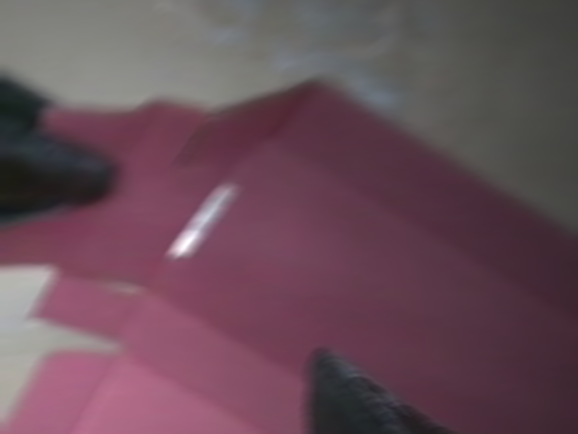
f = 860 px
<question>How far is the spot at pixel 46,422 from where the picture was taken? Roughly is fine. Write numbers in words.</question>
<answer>Thirty-two centimetres.</answer>
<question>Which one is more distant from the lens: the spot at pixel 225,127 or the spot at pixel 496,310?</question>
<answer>The spot at pixel 496,310.</answer>
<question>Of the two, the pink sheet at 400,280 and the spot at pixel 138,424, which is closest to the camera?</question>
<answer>The pink sheet at 400,280.</answer>
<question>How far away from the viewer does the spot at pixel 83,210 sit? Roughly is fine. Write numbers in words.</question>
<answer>Twenty-two centimetres.</answer>
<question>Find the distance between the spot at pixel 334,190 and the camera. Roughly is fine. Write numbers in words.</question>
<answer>Twenty-one centimetres.</answer>
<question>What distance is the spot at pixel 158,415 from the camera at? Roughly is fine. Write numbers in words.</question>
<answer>Thirty-two centimetres.</answer>
